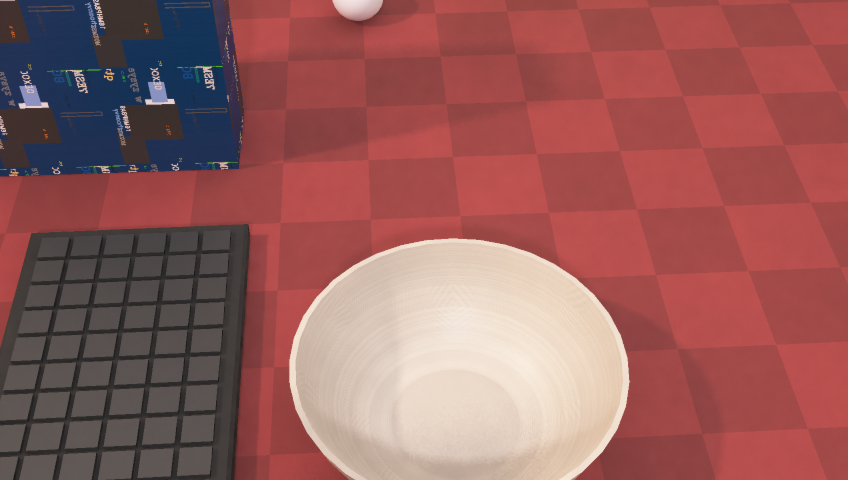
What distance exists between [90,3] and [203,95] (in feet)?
0.284

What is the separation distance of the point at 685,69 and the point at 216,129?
345 mm

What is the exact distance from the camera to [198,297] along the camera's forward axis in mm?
594

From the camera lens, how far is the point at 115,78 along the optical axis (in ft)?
2.087

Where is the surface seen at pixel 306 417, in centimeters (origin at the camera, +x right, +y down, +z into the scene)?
(-5.5, 8.3, 49.1)

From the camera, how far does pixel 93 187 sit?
0.681 m

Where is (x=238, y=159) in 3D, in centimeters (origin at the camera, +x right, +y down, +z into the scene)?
(-12.2, -5.3, 69.4)

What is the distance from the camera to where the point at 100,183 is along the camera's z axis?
2.243ft

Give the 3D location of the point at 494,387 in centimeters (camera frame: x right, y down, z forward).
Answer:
(3.8, 7.9, 56.8)

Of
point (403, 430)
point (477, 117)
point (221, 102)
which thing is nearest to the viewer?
point (403, 430)

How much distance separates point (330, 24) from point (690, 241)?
13.01 inches

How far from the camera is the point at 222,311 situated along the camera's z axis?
0.587 meters

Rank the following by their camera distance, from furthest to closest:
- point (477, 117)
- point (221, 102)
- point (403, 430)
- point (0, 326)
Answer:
point (477, 117), point (221, 102), point (0, 326), point (403, 430)

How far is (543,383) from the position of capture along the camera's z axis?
0.561 meters

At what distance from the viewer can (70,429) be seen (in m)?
0.532

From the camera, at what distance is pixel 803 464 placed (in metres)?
0.541

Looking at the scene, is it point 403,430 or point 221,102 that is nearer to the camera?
point 403,430

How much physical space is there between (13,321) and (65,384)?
6.0 cm

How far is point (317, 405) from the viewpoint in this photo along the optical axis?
1.715 ft

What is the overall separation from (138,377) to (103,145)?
7.31 inches

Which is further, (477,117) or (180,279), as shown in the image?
(477,117)

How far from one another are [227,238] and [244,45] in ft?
0.722

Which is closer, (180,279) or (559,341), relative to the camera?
(559,341)
